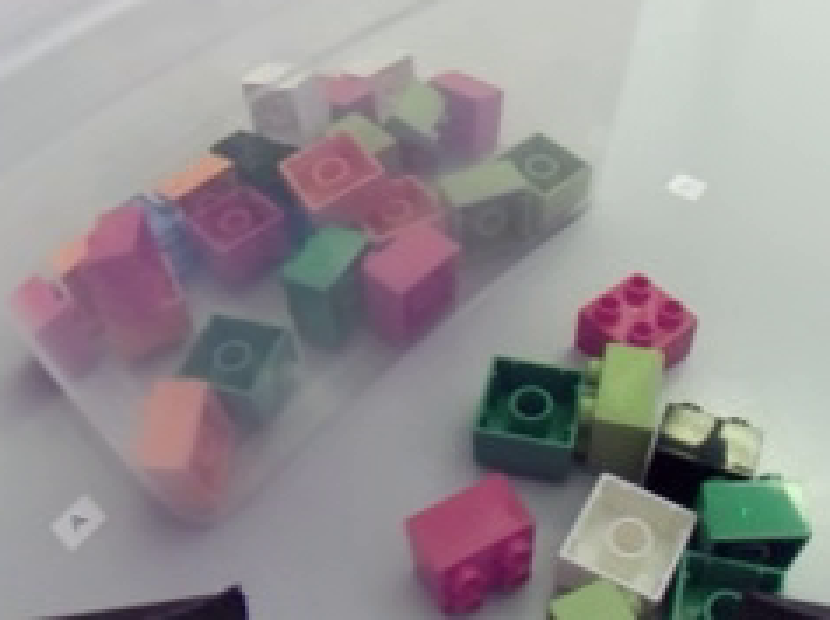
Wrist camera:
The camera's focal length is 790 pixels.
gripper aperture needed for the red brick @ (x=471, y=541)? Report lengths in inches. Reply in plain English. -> The physical width of the red brick @ (x=471, y=541) comes out to 1.4 in.
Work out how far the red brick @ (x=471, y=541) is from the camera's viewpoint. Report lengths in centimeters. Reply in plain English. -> The z-distance from the camera to the red brick @ (x=471, y=541) is 21.4 cm.
